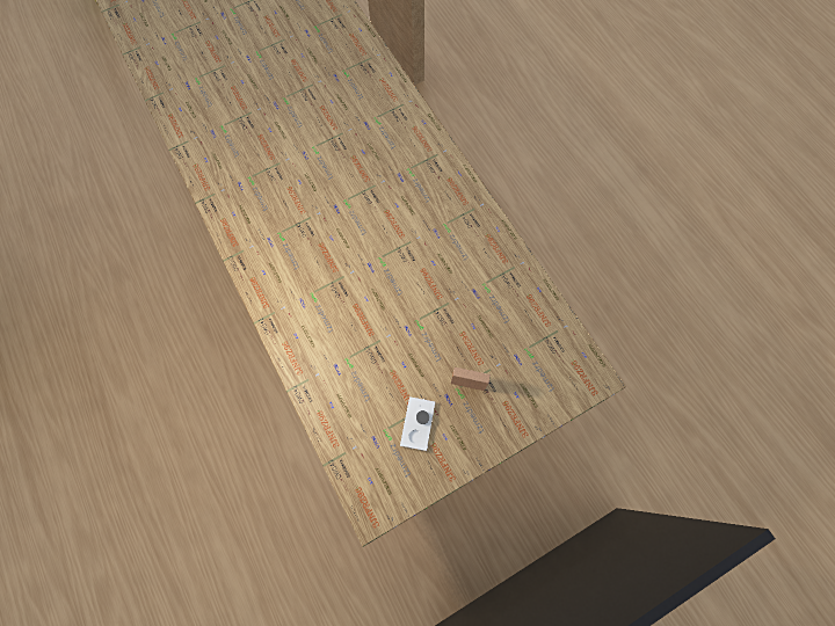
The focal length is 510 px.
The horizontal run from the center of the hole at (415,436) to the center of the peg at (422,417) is 4.5 cm.
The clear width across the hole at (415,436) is 3.0 cm.
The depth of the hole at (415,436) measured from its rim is 1.0 cm.
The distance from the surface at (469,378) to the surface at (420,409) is 14.6 cm.
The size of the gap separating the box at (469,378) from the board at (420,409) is 5.7 cm.
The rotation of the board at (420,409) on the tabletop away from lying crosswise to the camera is 79 deg.
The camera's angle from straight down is 18 deg.
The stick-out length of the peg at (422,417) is 1.1 cm.
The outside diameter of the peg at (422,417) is 3.0 cm.
